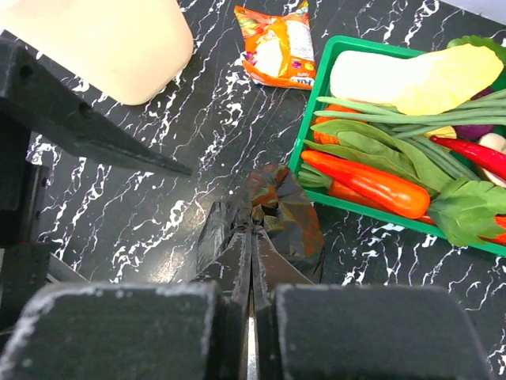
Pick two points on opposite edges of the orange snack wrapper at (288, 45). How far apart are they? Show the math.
Actual size: about 11.3 cm
Edges: (245, 51), (312, 43)
Apparent size = sqrt((312 - 245)^2 + (51 - 43)^2) = 67 px
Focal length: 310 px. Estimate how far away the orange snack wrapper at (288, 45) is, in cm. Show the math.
Distance from the camera = focal length * actual size / apparent size = 310 * 11.3 / 67 = 52.3 cm
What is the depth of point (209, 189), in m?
0.517
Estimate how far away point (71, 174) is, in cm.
56.2
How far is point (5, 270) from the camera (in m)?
0.139
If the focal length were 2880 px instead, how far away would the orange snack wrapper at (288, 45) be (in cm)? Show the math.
Distance from the camera = focal length * actual size / apparent size = 2880 * 11.3 / 67 = 485.7 cm
